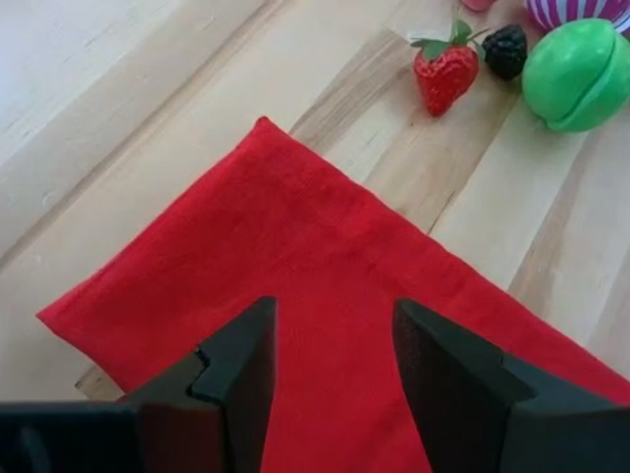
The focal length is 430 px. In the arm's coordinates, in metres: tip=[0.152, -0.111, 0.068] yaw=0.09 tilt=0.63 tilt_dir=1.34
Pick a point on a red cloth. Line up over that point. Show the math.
Red cloth: at (307, 289)
Where the gripper would land: (282, 328)
Offset right in the image ≈ 0.012 m
Offset up in the image ≈ 0.017 m
Image right, in the arm's axes = (cos(yaw), sin(yaw)) = (cos(0.09), sin(0.09)) = (0.996, 0.090)
Image up, in the arm's axes = (-sin(yaw), cos(yaw)) = (-0.090, 0.996)
Move = offset right × image right + offset up × image up = 0.012 × (0.996, 0.090) + 0.017 × (-0.090, 0.996) = (0.010, 0.018) m
New position = tip + move = (0.152, -0.111) + (0.010, 0.018) = (0.162, -0.093) m
Length of the move = √(0.010² + 0.018²) = 0.021 m
Already lined up (within 0.02 m)? 0.021 ≥ 0.02, so no
